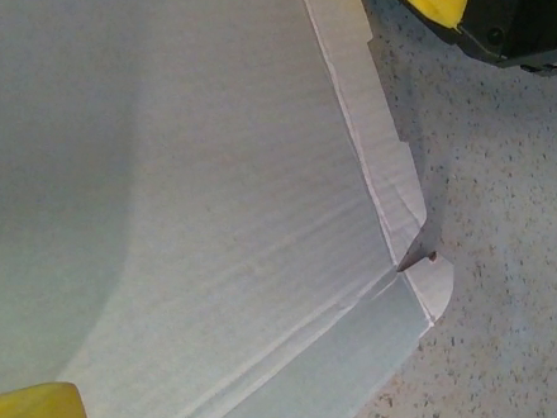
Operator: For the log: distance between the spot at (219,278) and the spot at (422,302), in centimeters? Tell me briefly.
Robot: My estimate is 9.4 cm.
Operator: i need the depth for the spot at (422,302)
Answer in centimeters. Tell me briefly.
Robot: The camera is 19.0 cm from the spot at (422,302).
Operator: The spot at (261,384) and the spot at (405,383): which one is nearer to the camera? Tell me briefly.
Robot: It looks like the spot at (261,384) is nearer.
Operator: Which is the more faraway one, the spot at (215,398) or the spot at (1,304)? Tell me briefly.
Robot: The spot at (215,398) is farther.
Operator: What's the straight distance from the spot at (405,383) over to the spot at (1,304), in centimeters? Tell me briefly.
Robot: Best guess: 13.4 cm.
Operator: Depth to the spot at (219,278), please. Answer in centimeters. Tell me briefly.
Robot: It's roughly 13.2 cm from the lens.
